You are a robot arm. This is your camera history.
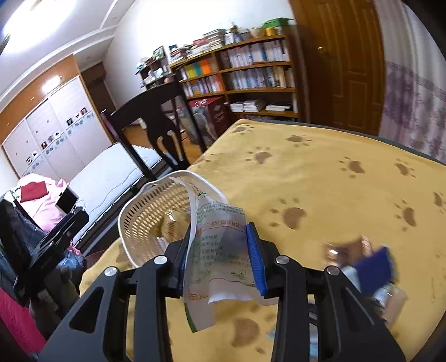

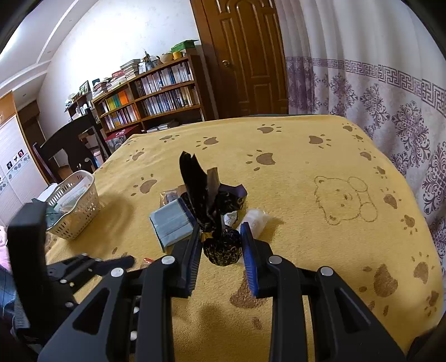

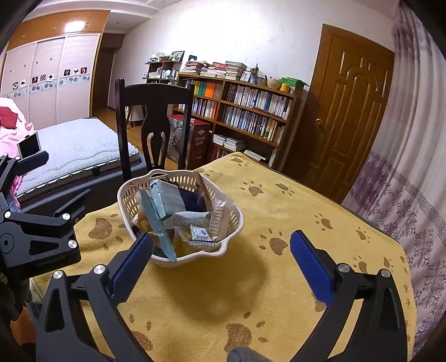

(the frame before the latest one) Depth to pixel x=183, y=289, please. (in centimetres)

6.2

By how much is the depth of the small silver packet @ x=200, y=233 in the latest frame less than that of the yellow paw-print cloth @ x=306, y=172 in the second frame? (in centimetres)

6.5

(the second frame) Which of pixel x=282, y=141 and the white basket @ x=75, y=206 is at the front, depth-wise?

white basket @ x=75, y=206

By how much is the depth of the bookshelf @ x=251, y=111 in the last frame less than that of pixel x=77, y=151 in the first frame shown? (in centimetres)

103.8

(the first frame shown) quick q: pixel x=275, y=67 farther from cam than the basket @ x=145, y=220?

Yep.

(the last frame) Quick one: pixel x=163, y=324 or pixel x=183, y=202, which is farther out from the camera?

pixel x=183, y=202

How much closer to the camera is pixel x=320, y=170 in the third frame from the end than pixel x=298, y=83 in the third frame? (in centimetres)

97.4

